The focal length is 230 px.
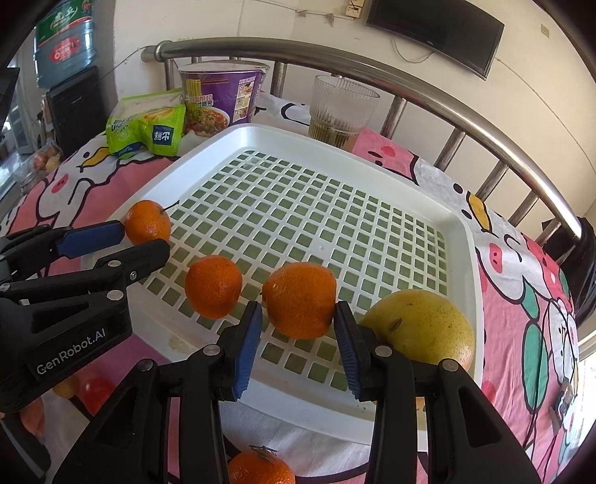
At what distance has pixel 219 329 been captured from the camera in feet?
0.437

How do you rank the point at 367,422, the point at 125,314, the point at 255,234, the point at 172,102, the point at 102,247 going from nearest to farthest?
the point at 125,314 < the point at 367,422 < the point at 102,247 < the point at 255,234 < the point at 172,102

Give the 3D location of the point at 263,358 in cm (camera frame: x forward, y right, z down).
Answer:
(12.8, -2.0, 6.8)

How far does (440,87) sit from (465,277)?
141.4 cm

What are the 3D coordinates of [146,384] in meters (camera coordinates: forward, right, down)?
(0.054, -0.050, 0.045)

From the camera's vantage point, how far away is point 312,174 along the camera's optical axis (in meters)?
0.249

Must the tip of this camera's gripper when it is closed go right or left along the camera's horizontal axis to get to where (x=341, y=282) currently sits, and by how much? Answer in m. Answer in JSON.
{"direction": "right", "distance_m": 0.034}

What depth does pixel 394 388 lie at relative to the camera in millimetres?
58

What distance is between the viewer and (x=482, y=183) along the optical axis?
1.283 feet

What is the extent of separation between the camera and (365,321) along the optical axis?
118 mm

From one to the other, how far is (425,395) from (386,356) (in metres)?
0.025

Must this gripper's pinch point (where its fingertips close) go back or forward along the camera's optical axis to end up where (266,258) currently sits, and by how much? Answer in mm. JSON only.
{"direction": "forward", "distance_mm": 44}

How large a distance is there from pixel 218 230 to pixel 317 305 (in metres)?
0.115

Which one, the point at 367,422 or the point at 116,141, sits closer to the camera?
the point at 367,422

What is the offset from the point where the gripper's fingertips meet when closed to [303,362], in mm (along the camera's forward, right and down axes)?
(2, 4, 35)

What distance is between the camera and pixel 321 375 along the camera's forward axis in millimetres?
128

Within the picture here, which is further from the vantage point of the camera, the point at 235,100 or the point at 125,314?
the point at 235,100

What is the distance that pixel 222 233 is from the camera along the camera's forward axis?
18.0 centimetres

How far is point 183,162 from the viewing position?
7.46 inches

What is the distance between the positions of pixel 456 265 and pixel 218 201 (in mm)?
249

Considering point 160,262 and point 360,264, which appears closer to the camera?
point 160,262

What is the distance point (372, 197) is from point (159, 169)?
0.814 ft

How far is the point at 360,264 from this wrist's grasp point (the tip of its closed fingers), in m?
0.081

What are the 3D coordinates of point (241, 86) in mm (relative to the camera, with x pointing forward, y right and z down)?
(234, -70, -208)

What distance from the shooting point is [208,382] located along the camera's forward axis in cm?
6.1

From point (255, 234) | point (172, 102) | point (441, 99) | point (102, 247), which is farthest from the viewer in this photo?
point (441, 99)

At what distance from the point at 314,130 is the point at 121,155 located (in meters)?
0.265
